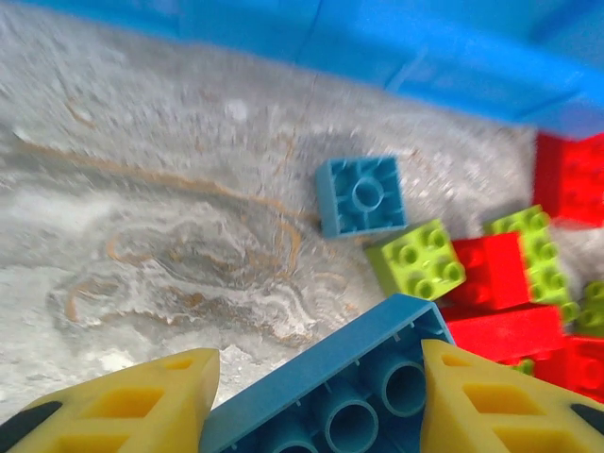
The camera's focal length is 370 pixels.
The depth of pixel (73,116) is 147 mm.
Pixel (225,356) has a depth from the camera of 153 mm.
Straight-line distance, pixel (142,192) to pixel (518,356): 172 mm.
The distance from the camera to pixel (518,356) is 156 mm.
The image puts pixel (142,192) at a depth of 152 mm.
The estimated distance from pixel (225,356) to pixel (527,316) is 130 mm.
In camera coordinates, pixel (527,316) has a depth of 158 mm.
